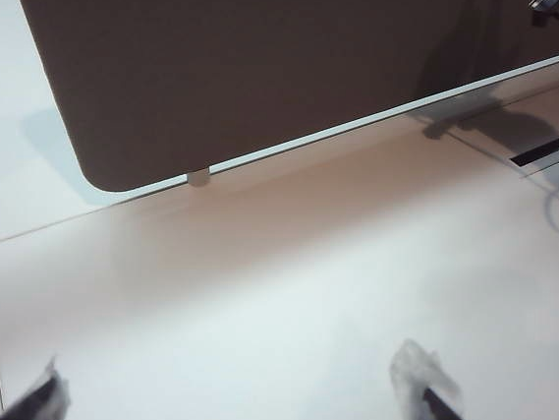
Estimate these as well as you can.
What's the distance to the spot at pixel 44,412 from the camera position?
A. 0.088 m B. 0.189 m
A. 0.088 m
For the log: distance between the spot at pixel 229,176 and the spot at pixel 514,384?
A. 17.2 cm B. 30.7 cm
B. 30.7 cm
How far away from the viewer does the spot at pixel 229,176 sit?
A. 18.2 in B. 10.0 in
A. 18.2 in
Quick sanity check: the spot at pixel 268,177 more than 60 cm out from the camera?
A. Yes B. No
B. No
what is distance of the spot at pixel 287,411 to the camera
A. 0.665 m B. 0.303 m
B. 0.303 m
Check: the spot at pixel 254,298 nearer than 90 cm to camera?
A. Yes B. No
A. Yes
